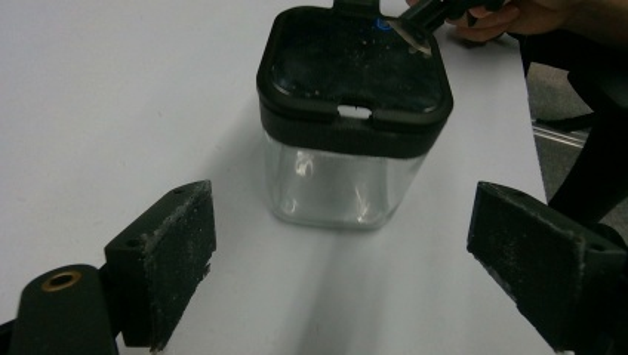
Query: Find the depth of point <94, 298>.
Result: That's 5.6 cm.
Query: Along the viewing direction, how far away is point <196, 126>?
Result: It's roughly 22.1 cm from the lens.
Query: Would you say the jar at <348, 126> is behind point <111, 268>, depth-wise, from the camera's view?
Result: yes
Query: Say the depth of point <274, 136>.
Result: It's roughly 12.3 cm from the lens.
Query: Point <274, 136> is how far from the jar at <348, 126>?
Result: Roughly 2.9 cm in a straight line.
Query: Tell me if point <40, 281> is farther away than point <215, 187>.
Result: no
